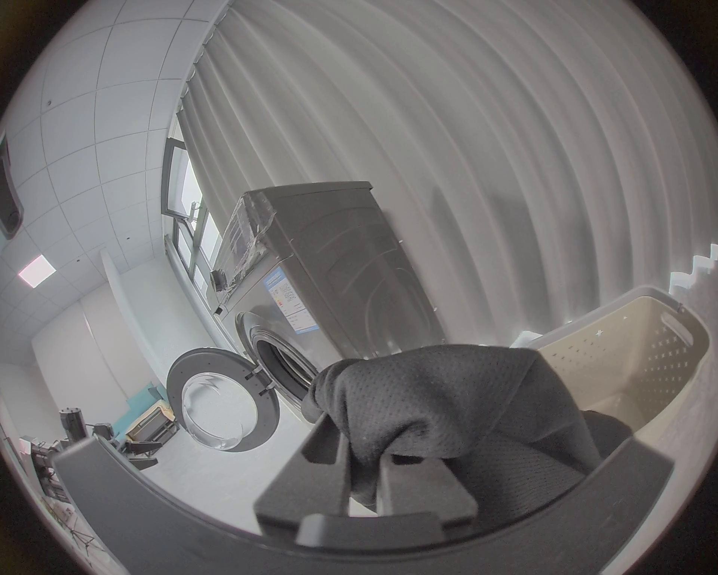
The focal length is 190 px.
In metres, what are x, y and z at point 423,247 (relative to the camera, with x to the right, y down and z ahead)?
(0.245, -0.152, 0.716)

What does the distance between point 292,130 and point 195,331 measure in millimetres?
4138

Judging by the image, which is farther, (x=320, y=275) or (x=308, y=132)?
(x=308, y=132)

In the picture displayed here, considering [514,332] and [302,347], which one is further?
[514,332]

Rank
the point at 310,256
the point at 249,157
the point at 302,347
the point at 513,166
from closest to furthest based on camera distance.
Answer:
the point at 310,256
the point at 302,347
the point at 513,166
the point at 249,157

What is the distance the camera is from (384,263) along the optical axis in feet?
1.523

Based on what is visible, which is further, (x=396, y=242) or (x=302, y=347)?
(x=396, y=242)

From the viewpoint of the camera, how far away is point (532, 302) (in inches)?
23.86

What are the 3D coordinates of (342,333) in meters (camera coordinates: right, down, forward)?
(-0.027, 0.075, 0.305)

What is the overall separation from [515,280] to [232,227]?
90.4 centimetres

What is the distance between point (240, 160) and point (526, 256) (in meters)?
1.481

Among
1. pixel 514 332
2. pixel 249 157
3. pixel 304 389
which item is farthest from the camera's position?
pixel 249 157

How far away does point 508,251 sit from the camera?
0.608 meters

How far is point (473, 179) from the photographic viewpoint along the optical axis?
0.566 m

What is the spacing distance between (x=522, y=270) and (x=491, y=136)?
0.475 meters

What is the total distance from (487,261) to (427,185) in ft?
1.126

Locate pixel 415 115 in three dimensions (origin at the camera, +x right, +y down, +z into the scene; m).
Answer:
(0.187, -0.575, 0.505)

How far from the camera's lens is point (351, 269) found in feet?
1.207

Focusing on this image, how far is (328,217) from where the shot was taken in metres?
0.365

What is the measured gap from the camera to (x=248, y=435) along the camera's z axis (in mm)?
573

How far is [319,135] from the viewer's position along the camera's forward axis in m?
0.705

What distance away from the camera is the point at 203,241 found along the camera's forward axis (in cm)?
226.4

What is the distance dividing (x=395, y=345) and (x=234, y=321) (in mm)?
472
